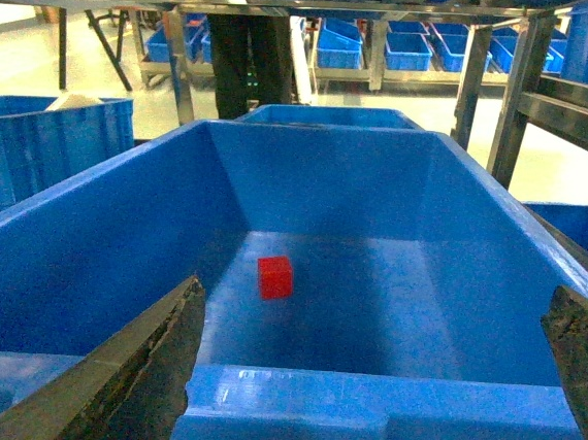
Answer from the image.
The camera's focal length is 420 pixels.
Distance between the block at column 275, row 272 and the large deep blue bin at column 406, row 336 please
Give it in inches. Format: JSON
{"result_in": 6.2}
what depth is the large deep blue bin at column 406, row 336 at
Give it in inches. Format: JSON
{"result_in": 17.1}
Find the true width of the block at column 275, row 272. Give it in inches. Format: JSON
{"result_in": 1.5}
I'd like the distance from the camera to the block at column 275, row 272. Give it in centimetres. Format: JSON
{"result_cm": 46.7}
